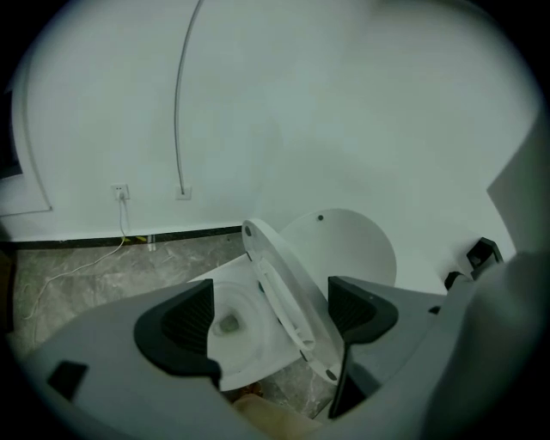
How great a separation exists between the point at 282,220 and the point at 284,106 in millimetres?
706

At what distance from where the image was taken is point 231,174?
73.9 centimetres

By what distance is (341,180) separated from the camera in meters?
0.604

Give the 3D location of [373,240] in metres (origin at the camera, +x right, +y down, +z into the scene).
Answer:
(0.244, 0.053, 0.275)

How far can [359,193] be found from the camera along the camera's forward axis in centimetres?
54.5

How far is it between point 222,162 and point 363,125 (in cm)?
76.2

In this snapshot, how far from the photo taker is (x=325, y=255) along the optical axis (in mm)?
375

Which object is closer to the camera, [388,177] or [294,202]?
[388,177]

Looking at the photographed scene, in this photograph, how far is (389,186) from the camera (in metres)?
0.441

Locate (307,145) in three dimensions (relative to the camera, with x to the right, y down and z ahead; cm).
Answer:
(19.6, -44.7, 71.5)

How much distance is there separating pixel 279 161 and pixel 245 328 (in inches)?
39.01

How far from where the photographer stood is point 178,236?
2.638 ft

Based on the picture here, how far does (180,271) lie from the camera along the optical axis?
69.2cm

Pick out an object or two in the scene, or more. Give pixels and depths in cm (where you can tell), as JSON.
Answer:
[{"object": "bowl", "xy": [229, 325], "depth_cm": 49.1}, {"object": "wall socket", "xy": [118, 190]}, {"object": "lid", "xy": [354, 244], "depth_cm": 31.0}, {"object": "tilted seat", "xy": [284, 296]}]

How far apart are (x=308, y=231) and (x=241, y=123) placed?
1.986 ft

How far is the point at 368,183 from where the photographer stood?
0.510 meters

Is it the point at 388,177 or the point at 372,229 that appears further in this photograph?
the point at 388,177
